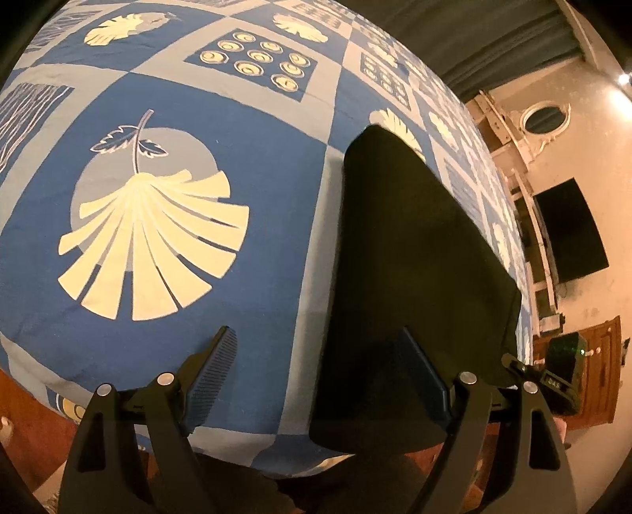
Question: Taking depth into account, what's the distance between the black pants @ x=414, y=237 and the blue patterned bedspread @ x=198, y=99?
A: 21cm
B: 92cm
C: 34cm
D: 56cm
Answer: A: 21cm

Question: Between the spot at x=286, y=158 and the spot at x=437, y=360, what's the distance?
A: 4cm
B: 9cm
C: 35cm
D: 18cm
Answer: D: 18cm

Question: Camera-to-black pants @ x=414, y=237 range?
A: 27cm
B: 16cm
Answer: B: 16cm

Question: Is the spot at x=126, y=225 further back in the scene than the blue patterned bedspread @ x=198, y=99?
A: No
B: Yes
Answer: A: No

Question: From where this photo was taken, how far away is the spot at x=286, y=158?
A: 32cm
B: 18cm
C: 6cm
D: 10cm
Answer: B: 18cm

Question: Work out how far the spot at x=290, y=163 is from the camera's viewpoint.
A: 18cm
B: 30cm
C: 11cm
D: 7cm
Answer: A: 18cm

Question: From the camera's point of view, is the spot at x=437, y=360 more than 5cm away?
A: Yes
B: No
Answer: A: Yes

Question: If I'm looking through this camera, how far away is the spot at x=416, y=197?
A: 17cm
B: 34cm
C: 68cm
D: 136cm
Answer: A: 17cm

